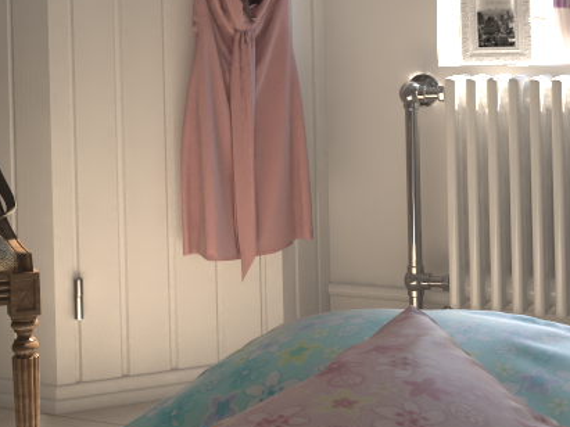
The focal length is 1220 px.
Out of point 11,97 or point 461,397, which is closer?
point 461,397

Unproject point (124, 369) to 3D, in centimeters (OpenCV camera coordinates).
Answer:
(-35, 33, 275)

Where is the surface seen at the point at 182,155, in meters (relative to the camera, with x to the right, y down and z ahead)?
(-0.22, -0.12, 2.65)

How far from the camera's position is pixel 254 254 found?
2.73 meters

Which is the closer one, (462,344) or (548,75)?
(462,344)

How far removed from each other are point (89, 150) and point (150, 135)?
14 centimetres

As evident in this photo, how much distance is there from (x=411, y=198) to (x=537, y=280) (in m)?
0.34

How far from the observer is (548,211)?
2.76m

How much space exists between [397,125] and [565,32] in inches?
18.0

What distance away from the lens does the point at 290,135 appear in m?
2.78

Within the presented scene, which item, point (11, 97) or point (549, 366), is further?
point (11, 97)

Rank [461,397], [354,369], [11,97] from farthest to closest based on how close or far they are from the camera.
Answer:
[11,97] > [354,369] > [461,397]

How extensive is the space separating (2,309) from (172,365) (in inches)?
15.4

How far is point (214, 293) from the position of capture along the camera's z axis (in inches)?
110

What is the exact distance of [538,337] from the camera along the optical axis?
0.88 m

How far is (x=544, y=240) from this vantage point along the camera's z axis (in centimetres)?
271

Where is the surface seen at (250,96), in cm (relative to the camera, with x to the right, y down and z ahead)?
(-8, -25, 266)

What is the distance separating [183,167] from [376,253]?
62 centimetres

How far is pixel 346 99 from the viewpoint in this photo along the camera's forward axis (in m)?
3.00

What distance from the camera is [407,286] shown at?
2902mm

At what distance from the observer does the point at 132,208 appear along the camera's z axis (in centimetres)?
269

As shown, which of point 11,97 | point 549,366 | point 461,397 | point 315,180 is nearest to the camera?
point 461,397

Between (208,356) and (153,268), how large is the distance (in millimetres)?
241
